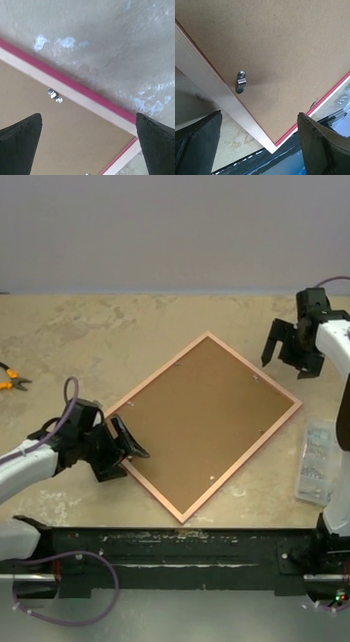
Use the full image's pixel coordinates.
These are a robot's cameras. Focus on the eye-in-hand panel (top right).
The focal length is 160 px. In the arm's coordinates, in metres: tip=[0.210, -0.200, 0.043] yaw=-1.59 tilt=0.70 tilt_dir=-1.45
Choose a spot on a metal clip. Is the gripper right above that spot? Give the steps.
Metal clip: pixel (240, 82)
Spot straight below the gripper: (244, 98)
Offset right in the image ≈ -0.002 m
Offset up in the image ≈ 0.024 m
Image right, in the arm's axes = (cos(yaw), sin(yaw)) = (cos(-1.59), sin(-1.59)) = (-0.019, -1.000)
Image up, in the arm's axes = (-sin(yaw), cos(yaw)) = (1.000, -0.019)
Move = offset right × image right + offset up × image up = -0.002 × (-0.019, -1.000) + 0.024 × (1.000, -0.019) = (0.024, 0.002) m
Goal = tip + move = (0.210, -0.200) + (0.024, 0.002) = (0.234, -0.198) m
Length of the move = √(0.024² + 0.002²) = 0.024 m
Lined up (within 0.02 m)? 0.024 ≥ 0.02, so no
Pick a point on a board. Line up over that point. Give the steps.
Board: pixel (294, 43)
Spot straight below the gripper: (244, 98)
Offset right in the image ≈ 0.065 m
Offset up in the image ≈ 0.041 m
Image right, in the arm's axes = (cos(yaw), sin(yaw)) = (cos(-1.59), sin(-1.59)) = (-0.019, -1.000)
Image up, in the arm's axes = (-sin(yaw), cos(yaw)) = (1.000, -0.019)
Move = offset right × image right + offset up × image up = 0.065 × (-0.019, -1.000) + 0.041 × (1.000, -0.019) = (0.040, -0.066) m
Goal = tip + move = (0.210, -0.200) + (0.040, -0.066) = (0.250, -0.266) m
Length of the move = √(0.040² + (-0.066)²) = 0.077 m
Already lined up (within 0.02 m)? 0.077 ≥ 0.02, so no
